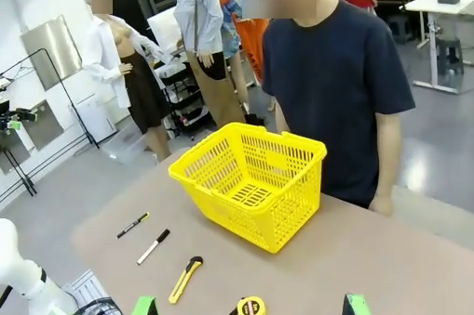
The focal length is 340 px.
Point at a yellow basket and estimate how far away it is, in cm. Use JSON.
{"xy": [250, 177], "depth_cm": 103.6}
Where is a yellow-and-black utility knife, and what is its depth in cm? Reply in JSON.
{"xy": [196, 261], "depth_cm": 84.7}
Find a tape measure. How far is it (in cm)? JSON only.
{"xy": [250, 310], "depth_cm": 68.1}
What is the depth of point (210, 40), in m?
2.04
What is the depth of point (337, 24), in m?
0.73
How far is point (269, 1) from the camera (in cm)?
62.4
